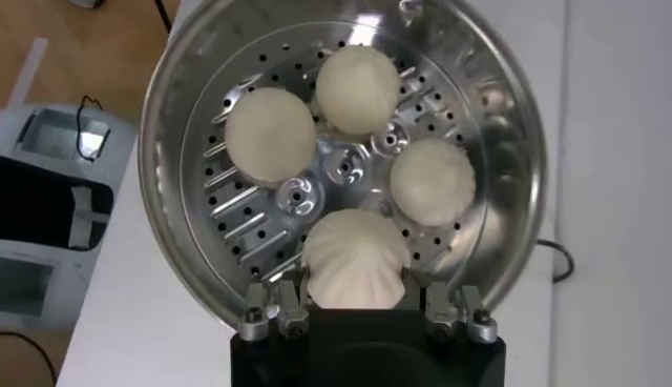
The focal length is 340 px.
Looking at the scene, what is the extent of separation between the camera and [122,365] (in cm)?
38.3

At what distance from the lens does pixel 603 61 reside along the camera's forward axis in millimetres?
566

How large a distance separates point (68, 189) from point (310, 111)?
812 mm

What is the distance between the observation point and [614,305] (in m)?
0.49

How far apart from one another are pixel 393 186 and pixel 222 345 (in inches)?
11.06

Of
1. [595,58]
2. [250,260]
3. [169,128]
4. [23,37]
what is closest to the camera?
[169,128]

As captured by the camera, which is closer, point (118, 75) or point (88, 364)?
point (88, 364)

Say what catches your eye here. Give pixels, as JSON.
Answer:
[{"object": "steamed baozi", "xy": [355, 258]}]

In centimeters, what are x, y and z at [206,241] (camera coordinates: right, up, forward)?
(-10.6, -3.7, 27.3)

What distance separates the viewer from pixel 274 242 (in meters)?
0.29

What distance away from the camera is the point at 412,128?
329mm

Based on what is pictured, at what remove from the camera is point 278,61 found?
319 millimetres

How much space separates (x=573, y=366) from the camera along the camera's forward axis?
463 mm

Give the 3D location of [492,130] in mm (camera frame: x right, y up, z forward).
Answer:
(135, 57, 303)

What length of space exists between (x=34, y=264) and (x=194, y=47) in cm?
89.1

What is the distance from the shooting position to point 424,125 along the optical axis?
331mm

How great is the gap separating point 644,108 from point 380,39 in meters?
0.52

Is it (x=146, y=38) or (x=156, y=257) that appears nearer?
(x=156, y=257)
